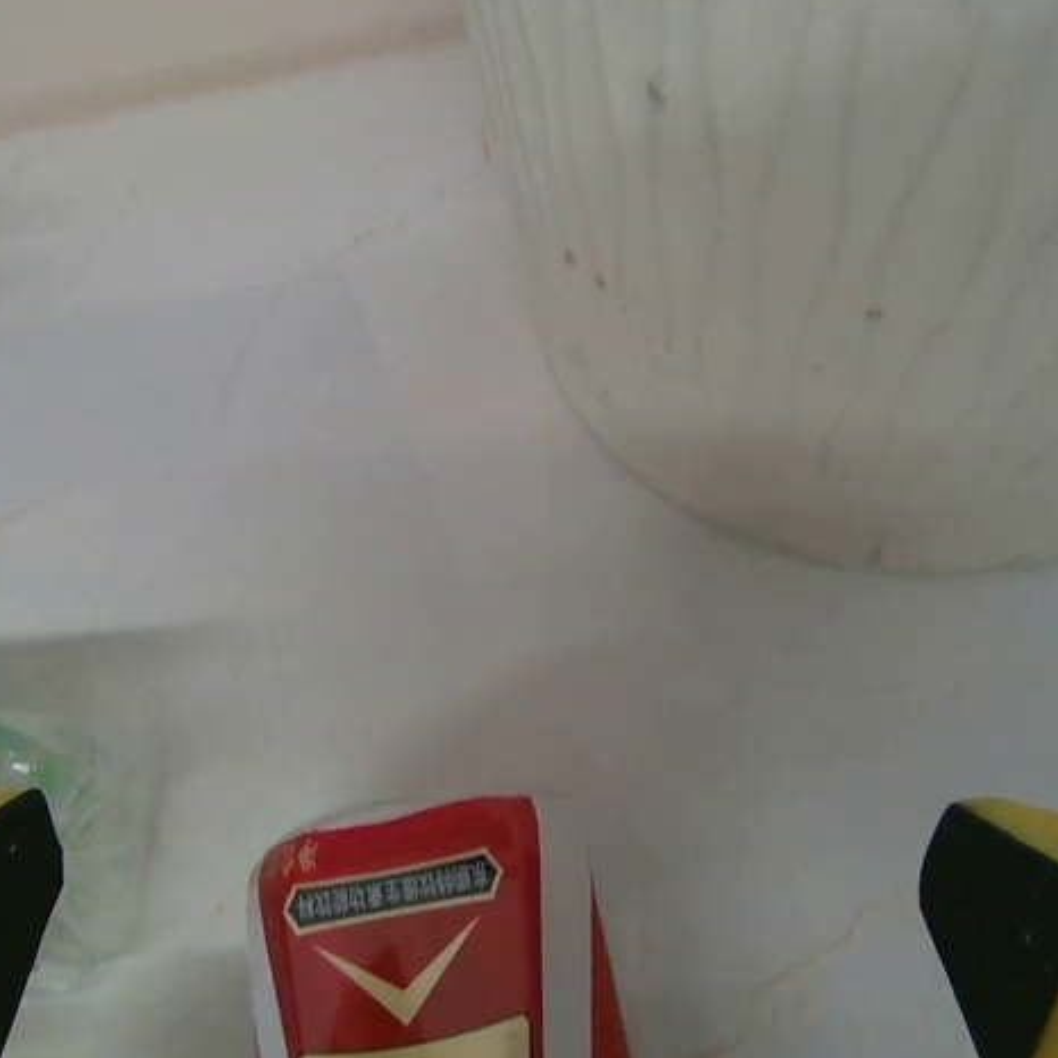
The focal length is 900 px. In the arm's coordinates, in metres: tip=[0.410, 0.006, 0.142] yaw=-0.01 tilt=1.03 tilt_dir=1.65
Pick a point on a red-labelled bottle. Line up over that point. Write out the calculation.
Red-labelled bottle: at (425, 927)
Where the gripper would land: (544, 924)
Offset right in the image ≈ -0.020 m
Offset up in the image ≈ 0.000 m
Image right, in the arm's axes = (cos(yaw), sin(yaw)) = (cos(-0.01), sin(-0.01)) = (1.000, -0.010)
Image up, in the arm's axes = (-sin(yaw), cos(yaw)) = (0.010, 1.000)
Move = offset right * image right + offset up * image up = -0.020 * (1.000, -0.010) + 0.000 * (0.010, 1.000) = (-0.020, 0.000) m
New position = tip + move = (0.410, 0.006) + (-0.020, 0.000) = (0.390, 0.006) m
Length of the move = sqrt((-0.020)^2 + 0.000^2) = 0.02000 m
Lined up to begin with (within 0.02 m)? 0.02000 >= 0.02, so no
